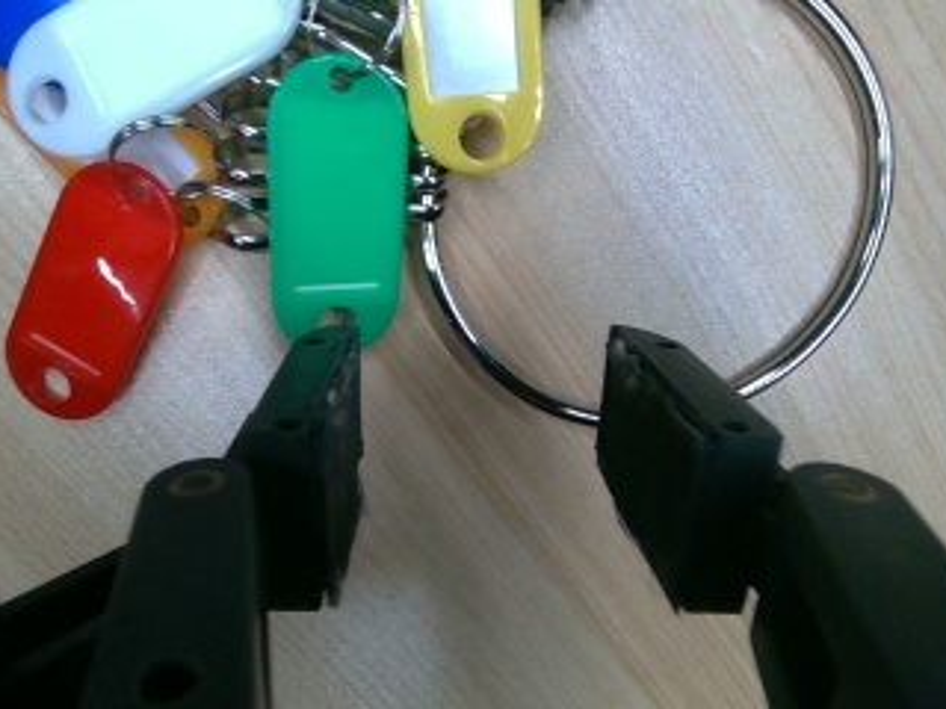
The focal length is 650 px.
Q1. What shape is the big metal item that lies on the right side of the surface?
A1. It is a round ring.

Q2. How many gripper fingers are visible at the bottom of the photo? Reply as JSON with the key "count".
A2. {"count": 2}

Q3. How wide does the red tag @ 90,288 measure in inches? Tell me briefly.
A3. The red tag @ 90,288 is approximately 0.8 in in width.

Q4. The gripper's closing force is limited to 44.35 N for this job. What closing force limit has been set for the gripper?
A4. The closing force limit is 44.35 N.

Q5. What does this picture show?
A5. A black two-fingered gripper is held over a bunch of colourful plastic key tags on a large metal ring, lying on a wood-grain surface.

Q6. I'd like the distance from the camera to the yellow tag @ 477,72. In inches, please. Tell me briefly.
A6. The scene depth at the yellow tag @ 477,72 is 3.9 in.

